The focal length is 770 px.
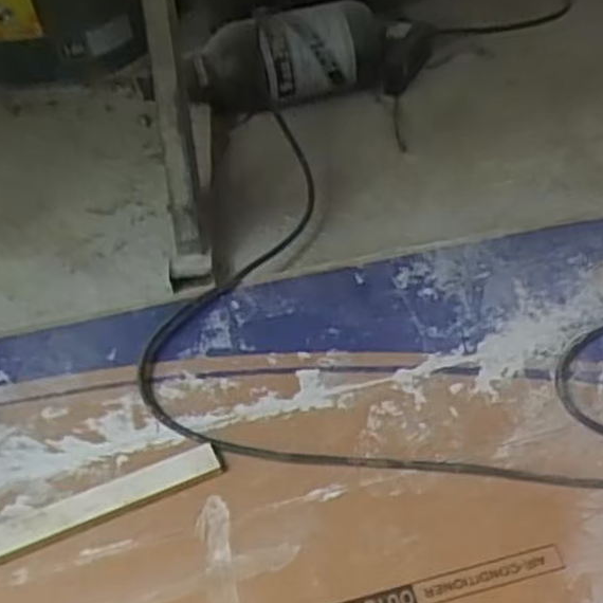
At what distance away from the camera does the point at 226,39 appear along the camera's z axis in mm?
896

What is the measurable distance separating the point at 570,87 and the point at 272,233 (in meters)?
0.447

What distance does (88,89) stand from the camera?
1.023 meters

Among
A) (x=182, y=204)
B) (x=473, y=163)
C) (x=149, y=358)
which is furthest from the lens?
(x=473, y=163)

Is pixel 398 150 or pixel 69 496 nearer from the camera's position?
pixel 69 496

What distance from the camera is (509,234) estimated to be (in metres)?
0.739

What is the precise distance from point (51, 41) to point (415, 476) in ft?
2.344

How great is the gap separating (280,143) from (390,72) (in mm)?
191

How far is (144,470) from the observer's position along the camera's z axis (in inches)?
23.11

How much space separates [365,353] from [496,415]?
0.124 metres

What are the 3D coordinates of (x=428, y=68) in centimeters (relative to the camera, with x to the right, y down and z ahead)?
(16.5, -28.7, 102.0)

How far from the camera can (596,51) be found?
3.478 ft

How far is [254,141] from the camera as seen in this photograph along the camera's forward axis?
869 millimetres

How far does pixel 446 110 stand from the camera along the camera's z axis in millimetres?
941

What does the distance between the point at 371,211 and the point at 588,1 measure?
644mm

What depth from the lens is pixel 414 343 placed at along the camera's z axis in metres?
0.659

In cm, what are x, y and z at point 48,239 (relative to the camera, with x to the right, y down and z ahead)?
(-24.2, -5.4, 82.1)

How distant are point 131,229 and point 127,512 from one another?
343 mm

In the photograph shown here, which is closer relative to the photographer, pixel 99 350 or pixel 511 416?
pixel 511 416

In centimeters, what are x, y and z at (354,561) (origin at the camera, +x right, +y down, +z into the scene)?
(3.7, 18.1, 52.0)

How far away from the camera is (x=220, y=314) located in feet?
2.294

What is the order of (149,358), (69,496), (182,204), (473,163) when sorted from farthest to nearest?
(473,163), (182,204), (149,358), (69,496)

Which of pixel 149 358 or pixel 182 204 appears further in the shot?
pixel 182 204
